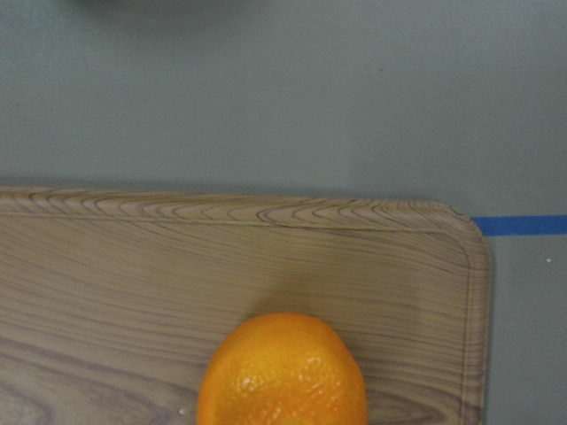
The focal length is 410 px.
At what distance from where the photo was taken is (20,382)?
0.681ft

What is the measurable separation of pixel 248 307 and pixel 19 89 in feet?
0.543

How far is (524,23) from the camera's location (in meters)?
0.211

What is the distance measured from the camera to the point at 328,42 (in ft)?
0.698

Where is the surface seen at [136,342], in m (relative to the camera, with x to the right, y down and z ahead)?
(-0.073, 0.064, 0.206)

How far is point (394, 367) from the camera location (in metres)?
0.201

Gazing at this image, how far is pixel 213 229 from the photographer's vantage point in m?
0.203

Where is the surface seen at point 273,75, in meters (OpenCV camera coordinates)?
(-0.006, -0.072, 0.214)

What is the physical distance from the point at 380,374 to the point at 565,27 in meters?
0.201

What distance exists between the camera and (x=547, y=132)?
0.212 metres

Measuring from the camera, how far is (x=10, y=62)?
0.216 m

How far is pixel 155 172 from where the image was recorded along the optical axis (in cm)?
21.6

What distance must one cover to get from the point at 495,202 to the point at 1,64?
0.269 m

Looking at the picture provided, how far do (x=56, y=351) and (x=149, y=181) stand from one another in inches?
3.82

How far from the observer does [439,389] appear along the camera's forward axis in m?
0.202

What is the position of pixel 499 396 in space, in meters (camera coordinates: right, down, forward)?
(0.114, 0.096, 0.217)

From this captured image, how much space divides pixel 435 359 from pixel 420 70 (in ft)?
0.478

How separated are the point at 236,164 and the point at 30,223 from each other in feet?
0.351
